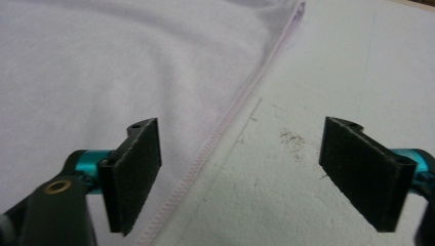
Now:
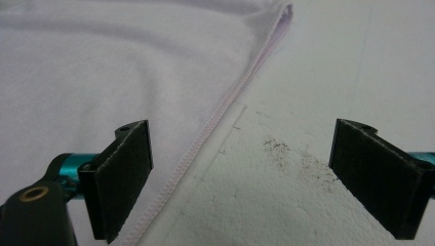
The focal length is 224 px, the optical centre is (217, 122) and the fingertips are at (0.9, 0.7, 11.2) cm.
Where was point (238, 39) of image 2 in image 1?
[251, 31]
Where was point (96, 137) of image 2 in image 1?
[112, 120]
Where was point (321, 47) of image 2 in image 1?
[331, 47]
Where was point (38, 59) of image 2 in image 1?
[39, 34]
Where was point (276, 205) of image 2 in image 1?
[295, 194]
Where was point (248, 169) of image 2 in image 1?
[267, 159]
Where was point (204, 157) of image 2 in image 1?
[223, 145]
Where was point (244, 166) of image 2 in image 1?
[262, 156]
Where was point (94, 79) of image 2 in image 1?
[104, 60]
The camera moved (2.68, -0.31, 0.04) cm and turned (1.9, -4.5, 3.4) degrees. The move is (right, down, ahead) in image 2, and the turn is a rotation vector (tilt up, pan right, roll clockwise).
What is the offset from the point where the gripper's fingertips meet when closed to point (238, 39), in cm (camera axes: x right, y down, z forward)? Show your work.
In image 1: (251, 31)
Lens distortion: small
Corrected for the turn = (251, 31) rotated by (-1.9, 4.5, -3.4) degrees = (263, 36)
Parallax in x = 263 − 238 = 25 px
Pixels from centre = 263 − 217 = 46 px
Depth = (focal length × move right − pixels from centre × move ahead) ÷ parallax = (224 × 2.68 − 46 × 0.04) ÷ 25 = (600.32 − 1.84) ÷ 25 = 598.48 ÷ 25 = 23.9 cm
Right of the camera ≈ 2.3 cm
Down from the camera ≈ -9.0 cm
Offset = (right, down, depth) − fingertips = (2.3, -9.0, 23.9) − (0.9, 0.7, 11.2) = (1.4, -9.7, 12.7) cm
Is that point where the fingertips would close? no
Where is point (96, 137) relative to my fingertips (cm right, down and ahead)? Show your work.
In image 1: (112, 120)
Lens distortion: small
Corrected for the turn = (112, 120) rotated by (-1.9, 4.5, -3.4) degrees = (133, 133)
Parallax in x = 133 − 96 = 37 px
Pixels from centre = 133 − 217 = -84 px
Depth = (focal length × move right − pixels from centre × move ahead) ÷ parallax = (224 × 2.68 − (-84) × 0.04) ÷ 37 = (600.32 − (-3.36)) ÷ 37 = 603.68 ÷ 37 = 16.3 cm
Right of the camera = (x − centre x) × depth ÷ focal length = (96 − 217) × 16.3 ÷ 224 = -8.8 cm
Down from the camera = (y − centre y) × depth ÷ focal length = (137 − 122) × 16.3 ÷ 224 = 1.1 cm
Offset = (right, down, depth) − fingertips = (-8.8, 1.1, 16.3) − (0.9, 0.7, 11.2) = (-9.7, 0.4, 5.1) cm
Is that point where the fingertips would close? no
